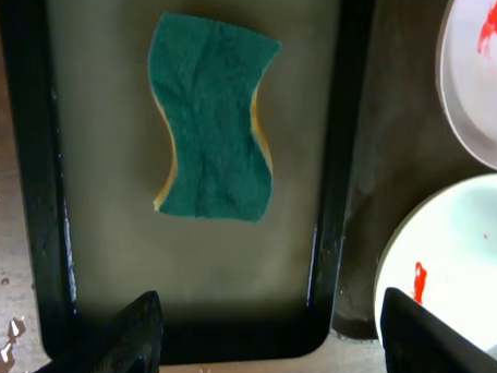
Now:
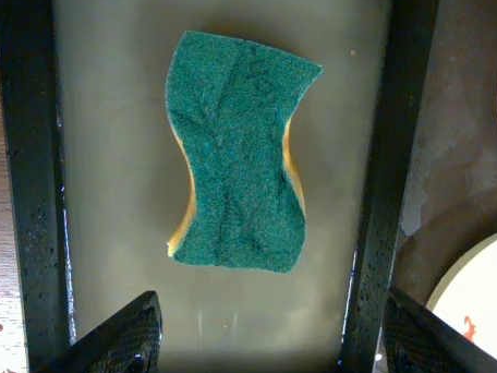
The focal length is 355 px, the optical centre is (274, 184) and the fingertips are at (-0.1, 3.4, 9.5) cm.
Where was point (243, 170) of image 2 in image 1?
[217, 134]
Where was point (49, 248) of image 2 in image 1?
[50, 208]
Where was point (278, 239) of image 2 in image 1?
[248, 193]
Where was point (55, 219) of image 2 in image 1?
[54, 182]
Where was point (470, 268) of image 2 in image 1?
[418, 221]
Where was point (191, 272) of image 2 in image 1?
[175, 226]
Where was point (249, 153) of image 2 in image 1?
[221, 119]
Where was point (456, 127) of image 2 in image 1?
[402, 98]
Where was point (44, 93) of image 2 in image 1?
[40, 70]
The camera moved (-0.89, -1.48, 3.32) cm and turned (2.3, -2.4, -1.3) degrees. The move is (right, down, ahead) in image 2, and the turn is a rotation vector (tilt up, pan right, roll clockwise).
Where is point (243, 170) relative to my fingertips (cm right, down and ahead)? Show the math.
Match in image 1: (217, 134)
Lens distortion: small
With the camera's turn undone = (217, 134) rotated by (-2.3, 2.4, 1.3) degrees = (233, 148)
Shift in y = 148 - 170 = -22 px
Pixels from centre = 148 - 184 = -36 px
Depth = (focal length · move down - pixels from centre · move ahead) / shift = (355 · (-1.48) - (-36) · 3.32) / (-22) = (-525.4 - (-119.52)) / (-22) = -405.88 / (-22) = 18.4 cm
Right of the camera = (x - centre x) · depth / focal length = (243 - 274) · 18.4 / 355 = -1.6 cm
Down from the camera = (y - centre y) · depth / focal length = (170 - 184) · 18.4 / 355 = -0.7 cm
From the fingertips = (right, down, depth) - fingertips = (-1.6, -0.7, 18.4) - (-0.1, 3.4, 9.5) = (-1.5, -4.1, 8.9) cm
Would the fingertips close on that exact spot? no
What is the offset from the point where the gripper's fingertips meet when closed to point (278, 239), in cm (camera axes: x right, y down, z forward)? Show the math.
Match in image 1: (248, 193)
Lens distortion: small
With the camera's turn undone = (248, 193) rotated by (-2.3, 2.4, 1.3) degrees = (263, 207)
Shift in y = 207 - 239 = -32 px
Pixels from centre = 207 - 184 = 23 px
Depth = (focal length · move down - pixels from centre · move ahead) / shift = (355 · (-1.48) - 23 · 3.32) / (-32) = (-525.4 - 76.36) / (-32) = -601.76 / (-32) = 18.8 cm
Right of the camera = (x - centre x) · depth / focal length = (278 - 274) · 18.8 / 355 = 0.2 cm
Down from the camera = (y - centre y) · depth / focal length = (239 - 184) · 18.8 / 355 = 2.9 cm
From the fingertips = (right, down, depth) - fingertips = (0.2, 2.9, 18.8) - (-0.1, 3.4, 9.5) = (0.3, -0.5, 9.3) cm
Would the fingertips close on that exact spot? no
